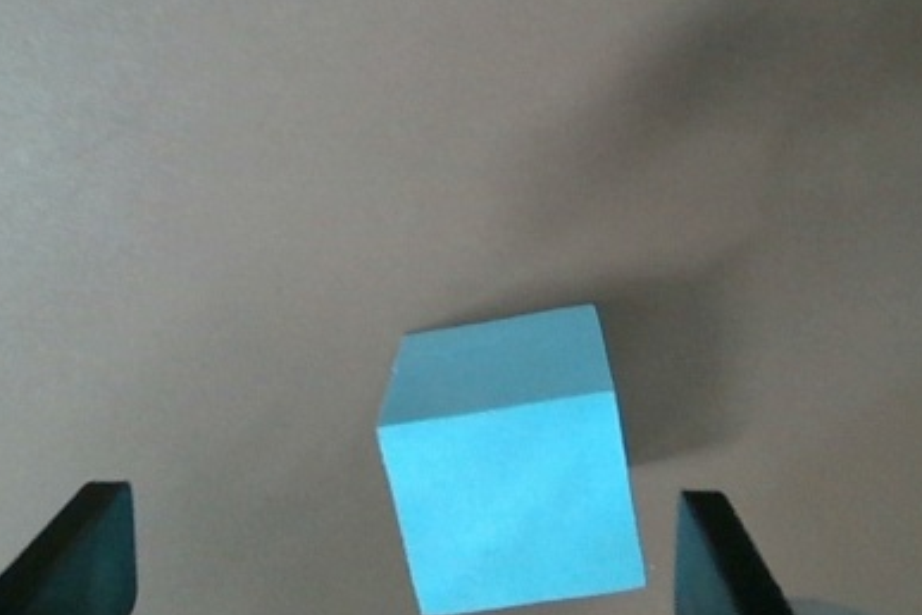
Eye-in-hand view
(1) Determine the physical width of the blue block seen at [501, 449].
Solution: 61 mm
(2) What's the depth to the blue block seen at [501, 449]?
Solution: 234 mm
